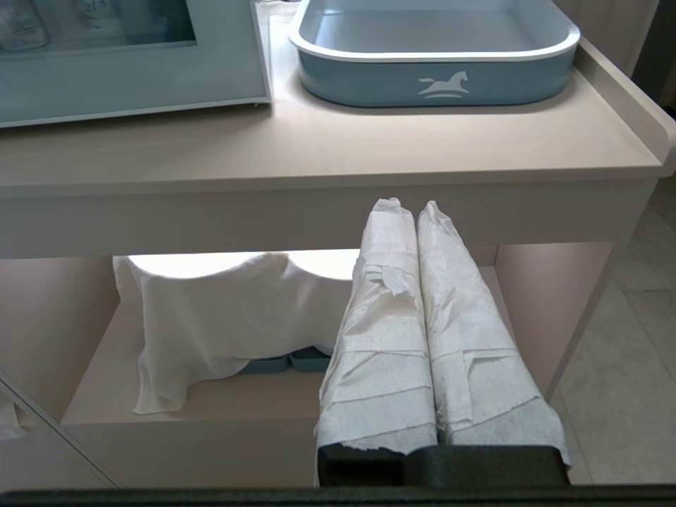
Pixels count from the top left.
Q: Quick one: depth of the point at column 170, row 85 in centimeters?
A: 49.4 centimeters
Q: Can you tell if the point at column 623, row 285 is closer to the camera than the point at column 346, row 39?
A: no
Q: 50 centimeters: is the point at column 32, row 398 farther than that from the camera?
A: yes
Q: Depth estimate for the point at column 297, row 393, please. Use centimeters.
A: 80.8 centimeters
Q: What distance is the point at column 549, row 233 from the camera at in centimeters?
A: 47.5 centimeters
